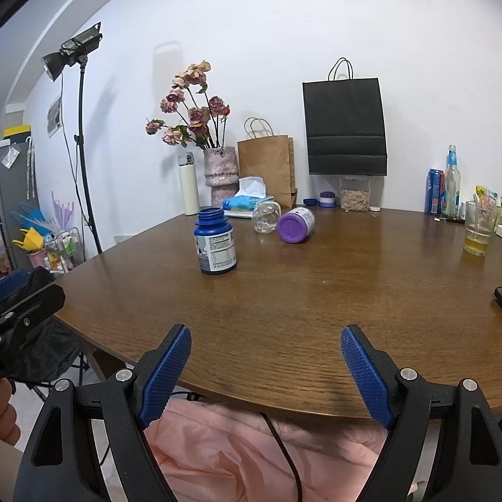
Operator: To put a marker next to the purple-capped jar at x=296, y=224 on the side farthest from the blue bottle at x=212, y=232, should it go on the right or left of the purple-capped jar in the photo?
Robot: Right.
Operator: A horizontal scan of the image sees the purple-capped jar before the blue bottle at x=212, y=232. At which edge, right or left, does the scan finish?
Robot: Left.
